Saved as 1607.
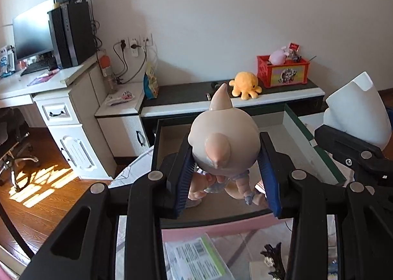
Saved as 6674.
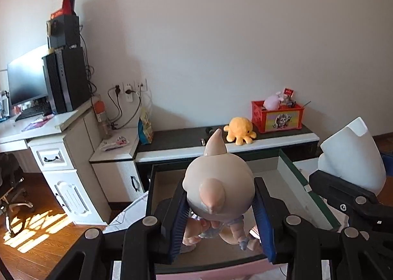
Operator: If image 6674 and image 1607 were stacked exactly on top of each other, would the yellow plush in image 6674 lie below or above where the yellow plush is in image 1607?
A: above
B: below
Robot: B: below
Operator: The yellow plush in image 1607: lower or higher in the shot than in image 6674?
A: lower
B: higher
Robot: B: higher
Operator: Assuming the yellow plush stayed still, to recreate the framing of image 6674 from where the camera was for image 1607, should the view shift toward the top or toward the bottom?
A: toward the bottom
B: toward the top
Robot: B: toward the top
